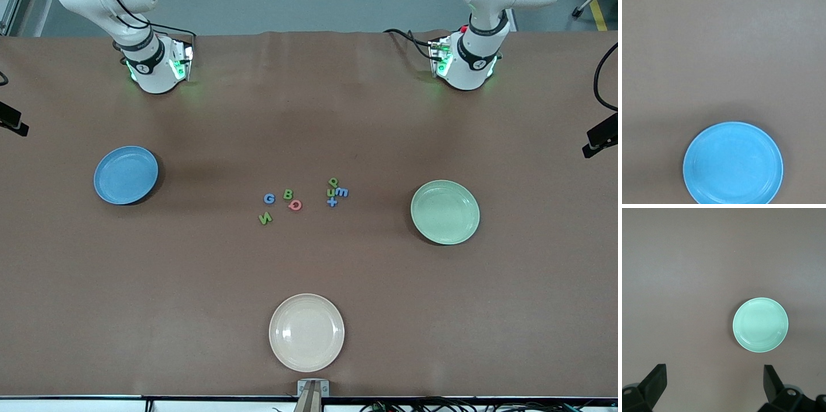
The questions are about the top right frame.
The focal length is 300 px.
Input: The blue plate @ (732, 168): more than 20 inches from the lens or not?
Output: Yep
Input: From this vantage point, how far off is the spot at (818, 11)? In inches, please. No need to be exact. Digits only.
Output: 22
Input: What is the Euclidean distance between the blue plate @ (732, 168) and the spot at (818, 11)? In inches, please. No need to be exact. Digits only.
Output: 13
